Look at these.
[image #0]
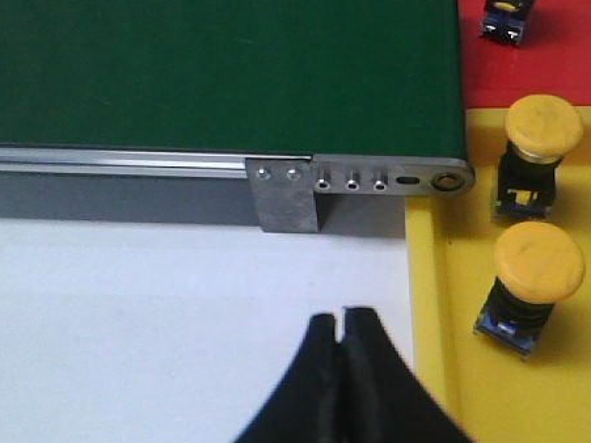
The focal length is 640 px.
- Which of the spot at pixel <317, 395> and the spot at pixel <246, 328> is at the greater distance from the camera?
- the spot at pixel <246, 328>
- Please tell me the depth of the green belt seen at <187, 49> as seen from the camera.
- 14.2 inches
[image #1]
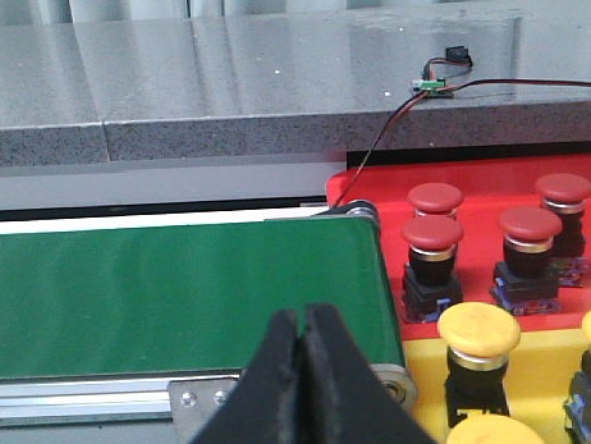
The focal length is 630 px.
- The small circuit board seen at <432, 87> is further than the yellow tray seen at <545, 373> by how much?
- 8.2 inches
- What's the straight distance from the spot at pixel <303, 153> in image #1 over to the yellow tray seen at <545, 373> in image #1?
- 11.6 inches
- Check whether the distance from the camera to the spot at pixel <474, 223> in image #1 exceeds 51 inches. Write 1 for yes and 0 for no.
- 0
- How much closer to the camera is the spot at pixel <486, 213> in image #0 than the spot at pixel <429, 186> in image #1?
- 3.1 inches
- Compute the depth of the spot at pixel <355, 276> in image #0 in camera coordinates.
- 14.1 inches
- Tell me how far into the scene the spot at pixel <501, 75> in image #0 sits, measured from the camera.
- 16.8 inches
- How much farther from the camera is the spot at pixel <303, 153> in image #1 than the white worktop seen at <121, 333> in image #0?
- 8.9 inches
